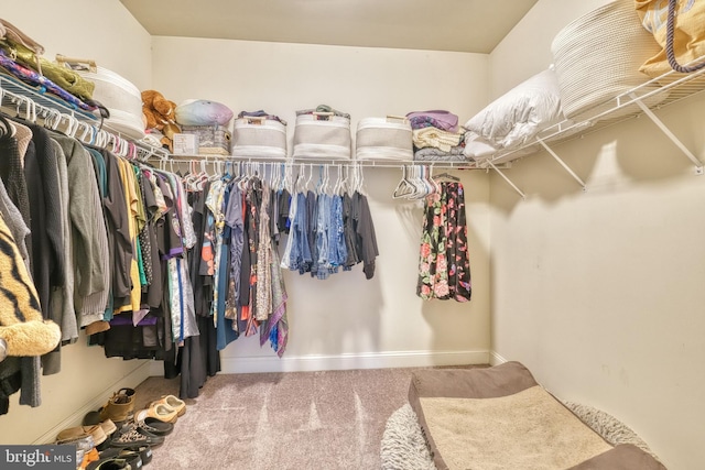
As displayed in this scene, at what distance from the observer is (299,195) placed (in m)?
2.11

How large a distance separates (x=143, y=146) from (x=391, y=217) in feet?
5.83

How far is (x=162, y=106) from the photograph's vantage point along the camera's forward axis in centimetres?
199

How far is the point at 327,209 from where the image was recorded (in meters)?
2.12

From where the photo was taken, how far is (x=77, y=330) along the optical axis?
42.6 inches

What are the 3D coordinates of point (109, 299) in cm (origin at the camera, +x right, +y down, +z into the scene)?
(-104, 28, 127)

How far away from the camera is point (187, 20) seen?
83.5 inches

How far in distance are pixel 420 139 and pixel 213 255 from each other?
1656mm

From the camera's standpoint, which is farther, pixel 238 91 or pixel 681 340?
pixel 238 91

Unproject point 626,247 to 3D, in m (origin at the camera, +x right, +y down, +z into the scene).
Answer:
(1.24, 0.06, 1.35)

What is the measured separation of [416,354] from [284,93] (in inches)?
94.4

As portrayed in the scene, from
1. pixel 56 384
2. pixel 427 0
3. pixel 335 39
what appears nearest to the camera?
pixel 56 384

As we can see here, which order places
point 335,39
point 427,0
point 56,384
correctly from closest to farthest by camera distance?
point 56,384 → point 427,0 → point 335,39

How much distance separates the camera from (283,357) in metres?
2.38

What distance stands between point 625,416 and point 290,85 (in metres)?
2.85

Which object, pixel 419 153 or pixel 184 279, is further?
pixel 419 153

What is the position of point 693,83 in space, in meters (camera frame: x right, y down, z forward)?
(1.15, -0.51, 1.00)

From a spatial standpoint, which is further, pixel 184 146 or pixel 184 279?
pixel 184 146

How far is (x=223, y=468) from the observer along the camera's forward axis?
1438mm

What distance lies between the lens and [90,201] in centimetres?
112

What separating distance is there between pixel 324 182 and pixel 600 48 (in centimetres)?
168

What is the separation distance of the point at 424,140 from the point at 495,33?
3.26 feet

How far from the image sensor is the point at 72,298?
40.5 inches
